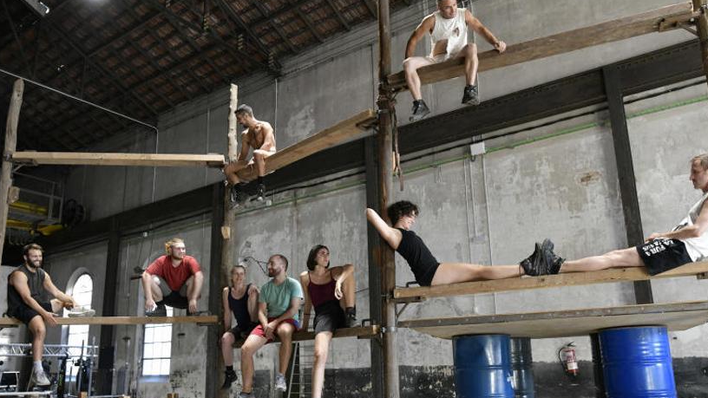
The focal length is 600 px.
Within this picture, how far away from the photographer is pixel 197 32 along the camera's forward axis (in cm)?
1313

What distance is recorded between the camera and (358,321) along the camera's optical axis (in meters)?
10.9

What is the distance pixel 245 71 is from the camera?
45.9 feet

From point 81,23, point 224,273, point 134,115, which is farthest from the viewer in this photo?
point 134,115

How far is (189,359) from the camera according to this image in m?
13.6

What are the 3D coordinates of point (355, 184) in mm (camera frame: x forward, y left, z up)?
(11468, -25, 283)

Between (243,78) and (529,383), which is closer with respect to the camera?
(529,383)

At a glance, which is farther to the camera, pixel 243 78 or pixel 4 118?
pixel 4 118

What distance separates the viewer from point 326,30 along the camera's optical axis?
1242cm

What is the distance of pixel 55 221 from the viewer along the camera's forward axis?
1810cm

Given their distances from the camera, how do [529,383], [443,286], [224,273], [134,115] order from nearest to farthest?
1. [443,286]
2. [529,383]
3. [224,273]
4. [134,115]

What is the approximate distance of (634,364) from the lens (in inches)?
204

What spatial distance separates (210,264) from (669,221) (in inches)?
374

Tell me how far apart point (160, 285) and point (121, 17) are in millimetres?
8364

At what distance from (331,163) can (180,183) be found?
207 inches

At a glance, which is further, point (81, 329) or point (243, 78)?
point (81, 329)

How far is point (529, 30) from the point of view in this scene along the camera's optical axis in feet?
32.0

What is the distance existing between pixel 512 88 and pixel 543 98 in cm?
64

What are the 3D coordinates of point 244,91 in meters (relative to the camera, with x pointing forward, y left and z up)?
(14.22, 2.60, 2.55)

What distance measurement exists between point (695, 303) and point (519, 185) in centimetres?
516

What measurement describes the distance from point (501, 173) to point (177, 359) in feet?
28.6

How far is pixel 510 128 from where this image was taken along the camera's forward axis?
967cm

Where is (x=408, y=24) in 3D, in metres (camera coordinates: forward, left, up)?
(11.28, -1.02, 3.29)
